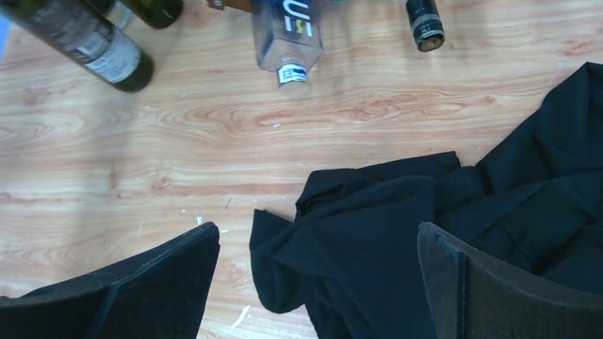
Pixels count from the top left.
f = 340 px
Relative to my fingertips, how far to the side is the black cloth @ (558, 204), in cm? 20.2 cm right
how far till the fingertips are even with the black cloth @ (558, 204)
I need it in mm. 95 mm
